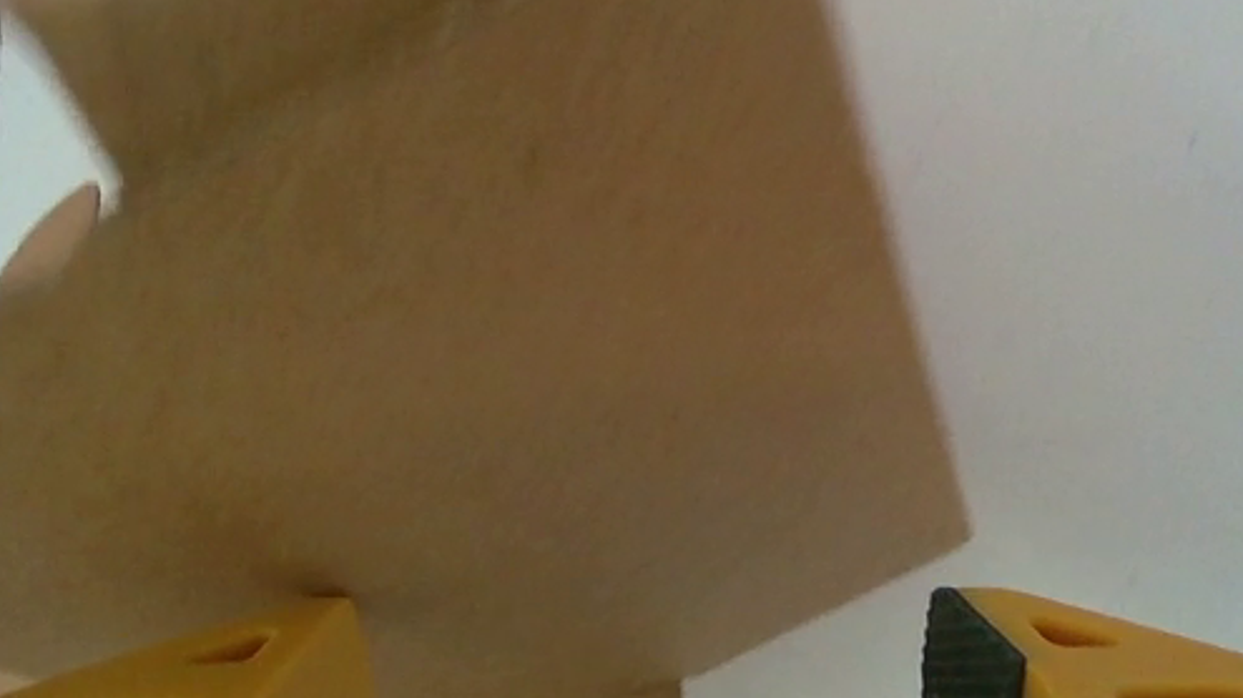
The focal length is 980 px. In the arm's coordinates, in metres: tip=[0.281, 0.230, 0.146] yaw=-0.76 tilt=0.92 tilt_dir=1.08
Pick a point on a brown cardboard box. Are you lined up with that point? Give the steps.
Brown cardboard box: pixel (485, 315)
Spot straight below the gripper: (866, 677)
Offset right in the picture ≈ 0.000 m
Offset up in the picture ≈ 0.021 m
Picture right, in the arm's axes = (cos(yaw), sin(yaw)) = (cos(-0.76), sin(-0.76)) = (0.725, -0.689)
Picture up, in the arm's axes = (-sin(yaw), cos(yaw)) = (0.689, 0.725)
Move = offset right · picture right + offset up · picture up = 0.000 · (0.725, -0.689) + 0.021 · (0.689, 0.725) = (0.014, 0.015) m
Goal = tip + move = (0.281, 0.230) + (0.014, 0.015) = (0.295, 0.245) m
Length of the move = √(0.014² + 0.015²) = 0.021 m
Lined up (within 0.02 m)? 0.021 ≥ 0.02, so no
